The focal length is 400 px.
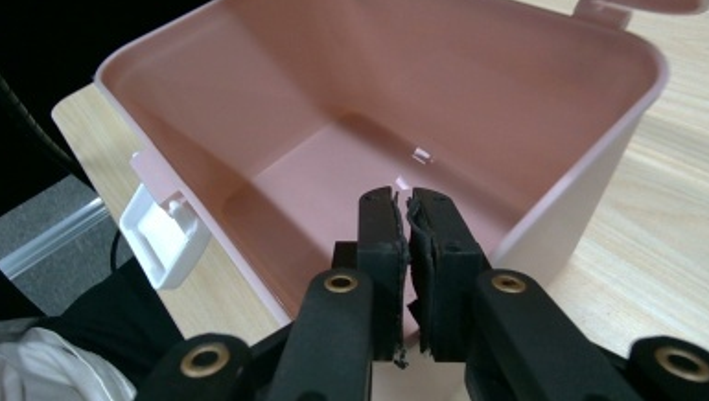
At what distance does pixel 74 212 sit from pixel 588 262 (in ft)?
4.431

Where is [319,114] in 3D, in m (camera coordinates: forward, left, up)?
(0.325, 0.028, 0.070)

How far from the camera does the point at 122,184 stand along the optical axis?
13.39 inches

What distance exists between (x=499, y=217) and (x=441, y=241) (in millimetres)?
188

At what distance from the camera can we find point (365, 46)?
10.91 inches

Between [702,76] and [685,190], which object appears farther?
[702,76]

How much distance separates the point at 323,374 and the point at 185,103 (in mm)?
236

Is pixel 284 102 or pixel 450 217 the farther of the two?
pixel 284 102

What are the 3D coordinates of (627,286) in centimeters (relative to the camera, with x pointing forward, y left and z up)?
(21.1, -14.7, -4.6)

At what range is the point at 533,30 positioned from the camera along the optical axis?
16.7 cm

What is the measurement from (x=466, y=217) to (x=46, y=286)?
1.189m

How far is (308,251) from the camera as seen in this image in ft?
0.866

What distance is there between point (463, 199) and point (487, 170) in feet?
0.081

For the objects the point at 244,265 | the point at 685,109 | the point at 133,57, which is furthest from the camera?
the point at 685,109

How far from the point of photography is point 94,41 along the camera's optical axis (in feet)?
2.804

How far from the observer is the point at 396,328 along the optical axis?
0.079 meters

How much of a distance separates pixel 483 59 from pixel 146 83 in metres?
0.184

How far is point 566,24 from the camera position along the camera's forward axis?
0.155m

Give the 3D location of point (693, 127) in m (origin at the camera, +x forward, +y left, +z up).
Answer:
(0.265, -0.233, 0.050)

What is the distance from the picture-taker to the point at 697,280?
205mm

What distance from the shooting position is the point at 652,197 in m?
0.239

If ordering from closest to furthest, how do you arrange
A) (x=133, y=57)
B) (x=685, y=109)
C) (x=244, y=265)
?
(x=244, y=265) → (x=133, y=57) → (x=685, y=109)

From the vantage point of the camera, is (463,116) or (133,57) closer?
(133,57)
